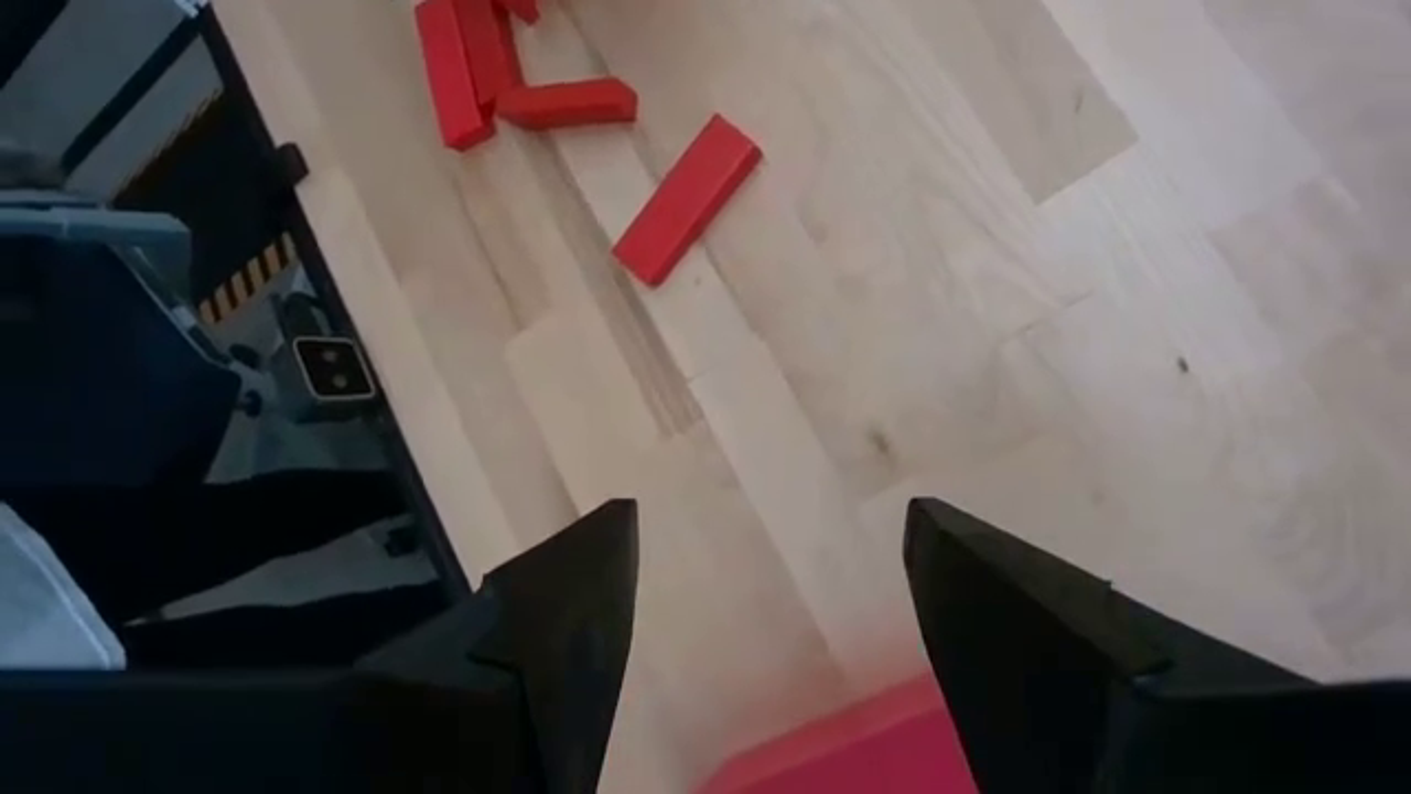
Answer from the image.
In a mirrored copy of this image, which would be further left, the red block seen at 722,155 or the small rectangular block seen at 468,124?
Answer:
The red block
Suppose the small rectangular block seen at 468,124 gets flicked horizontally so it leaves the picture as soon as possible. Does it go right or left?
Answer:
Left
